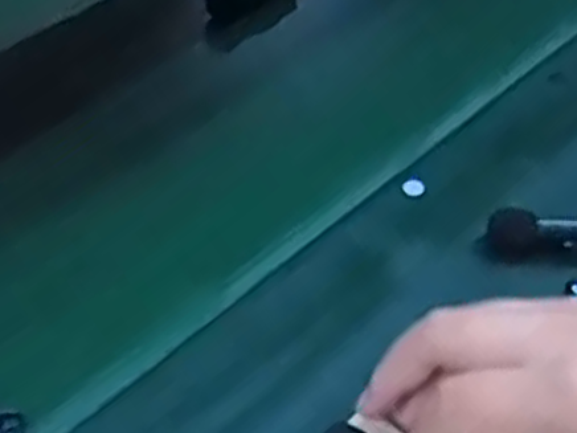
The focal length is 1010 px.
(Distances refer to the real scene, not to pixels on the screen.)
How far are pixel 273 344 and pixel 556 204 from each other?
0.570 feet

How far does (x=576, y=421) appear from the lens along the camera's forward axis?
301 millimetres

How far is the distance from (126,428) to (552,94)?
1.009 ft

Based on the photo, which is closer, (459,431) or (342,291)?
(459,431)

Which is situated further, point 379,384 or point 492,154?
point 492,154

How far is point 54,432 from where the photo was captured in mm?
408

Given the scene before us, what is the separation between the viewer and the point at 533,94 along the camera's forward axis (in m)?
0.56

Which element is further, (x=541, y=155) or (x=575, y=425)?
(x=541, y=155)

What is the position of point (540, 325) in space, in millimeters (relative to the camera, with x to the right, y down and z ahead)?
(79, 34, 320)

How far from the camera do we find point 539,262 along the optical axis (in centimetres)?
46.9

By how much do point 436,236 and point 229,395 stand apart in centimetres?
13.5

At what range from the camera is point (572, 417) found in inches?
11.87

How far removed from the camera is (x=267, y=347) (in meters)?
0.43

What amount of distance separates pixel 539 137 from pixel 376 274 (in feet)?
0.45

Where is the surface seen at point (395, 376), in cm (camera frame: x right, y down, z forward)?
(3.7, 5.6, 35.4)

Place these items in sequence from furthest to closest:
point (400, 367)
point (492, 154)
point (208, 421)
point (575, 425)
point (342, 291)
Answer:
1. point (492, 154)
2. point (342, 291)
3. point (208, 421)
4. point (400, 367)
5. point (575, 425)

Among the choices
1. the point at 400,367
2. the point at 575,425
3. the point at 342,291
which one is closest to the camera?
the point at 575,425

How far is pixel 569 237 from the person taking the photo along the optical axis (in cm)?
46.9

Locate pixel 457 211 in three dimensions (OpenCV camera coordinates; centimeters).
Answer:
(8.2, -0.3, 49.9)

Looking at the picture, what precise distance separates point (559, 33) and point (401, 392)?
0.34 meters

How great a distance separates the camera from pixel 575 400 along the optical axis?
11.79 inches

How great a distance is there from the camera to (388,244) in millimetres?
475

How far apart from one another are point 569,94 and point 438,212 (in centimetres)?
12.9
